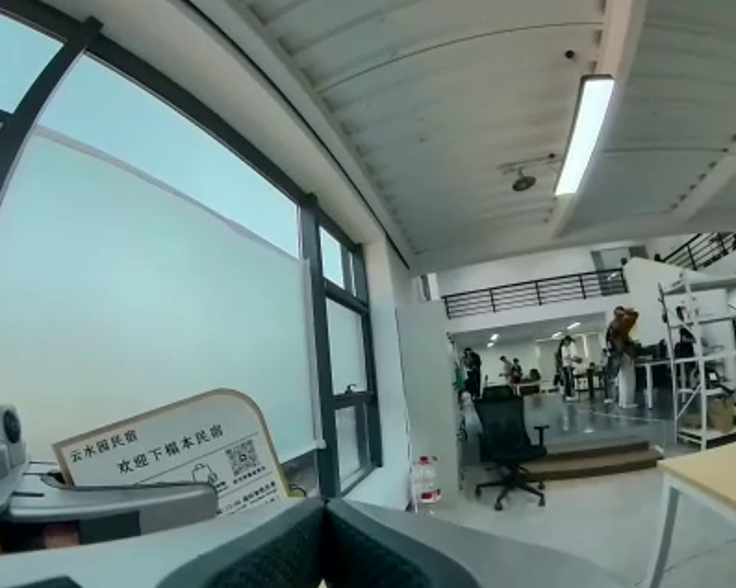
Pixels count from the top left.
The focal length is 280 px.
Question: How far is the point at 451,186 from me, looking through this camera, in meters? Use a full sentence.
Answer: Along the camera's viewing axis, the point at 451,186 is 2.6 meters out.

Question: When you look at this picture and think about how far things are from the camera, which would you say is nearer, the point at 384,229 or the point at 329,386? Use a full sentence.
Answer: Out of the point at 384,229 and the point at 329,386, closest to the camera is the point at 329,386.

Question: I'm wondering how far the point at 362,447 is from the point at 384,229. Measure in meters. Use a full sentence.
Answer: The distance separating the point at 384,229 and the point at 362,447 is roughly 2.1 meters.

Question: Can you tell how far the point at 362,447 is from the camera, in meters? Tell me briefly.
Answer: The camera depth at the point at 362,447 is 2.2 meters.

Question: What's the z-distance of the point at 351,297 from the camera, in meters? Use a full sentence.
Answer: The point at 351,297 lies at roughly 2.4 meters from the camera.

